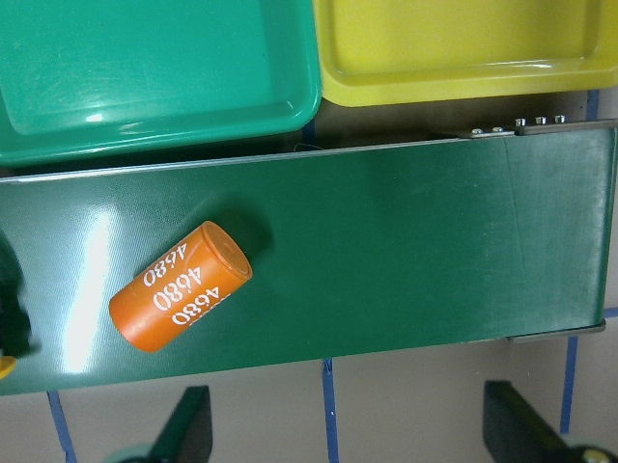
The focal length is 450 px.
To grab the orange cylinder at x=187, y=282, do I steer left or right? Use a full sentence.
Measured against the claw, the orange cylinder at x=187, y=282 lies left.

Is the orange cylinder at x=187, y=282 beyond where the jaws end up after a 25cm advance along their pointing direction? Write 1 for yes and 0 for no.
0

